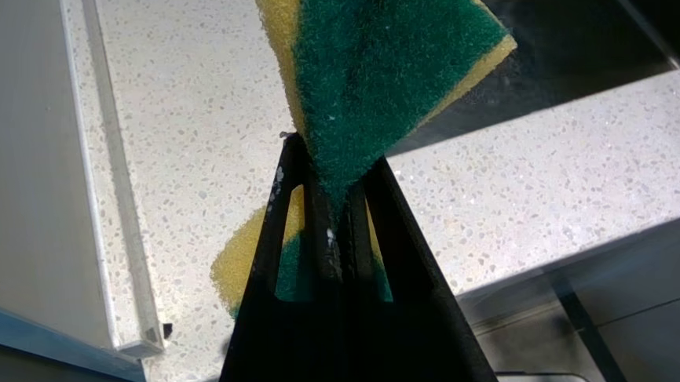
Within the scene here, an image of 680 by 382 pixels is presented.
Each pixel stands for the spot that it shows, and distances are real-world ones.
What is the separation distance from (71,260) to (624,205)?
33.2 centimetres

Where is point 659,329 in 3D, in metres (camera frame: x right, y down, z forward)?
(0.539, 0.234, 0.938)

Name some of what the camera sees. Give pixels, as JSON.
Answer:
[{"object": "yellow-and-green sponge", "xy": [365, 41]}]

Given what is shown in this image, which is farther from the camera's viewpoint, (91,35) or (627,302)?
(627,302)

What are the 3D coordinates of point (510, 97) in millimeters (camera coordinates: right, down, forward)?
(206, -115, 643)

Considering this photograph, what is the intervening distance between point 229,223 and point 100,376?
115 millimetres

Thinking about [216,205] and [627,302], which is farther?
[627,302]

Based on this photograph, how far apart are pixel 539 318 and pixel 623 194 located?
865 millimetres

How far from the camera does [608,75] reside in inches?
26.83

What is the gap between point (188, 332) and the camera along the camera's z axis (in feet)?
0.968

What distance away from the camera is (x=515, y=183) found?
0.350 m

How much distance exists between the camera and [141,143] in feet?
1.131

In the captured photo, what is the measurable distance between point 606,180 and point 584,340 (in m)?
0.872

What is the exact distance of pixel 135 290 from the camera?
0.268 meters

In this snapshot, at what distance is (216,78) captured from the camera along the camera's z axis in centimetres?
37.4

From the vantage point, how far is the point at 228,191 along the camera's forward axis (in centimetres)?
33.5

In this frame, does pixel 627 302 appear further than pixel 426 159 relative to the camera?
Yes

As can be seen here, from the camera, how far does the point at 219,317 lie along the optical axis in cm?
30.0
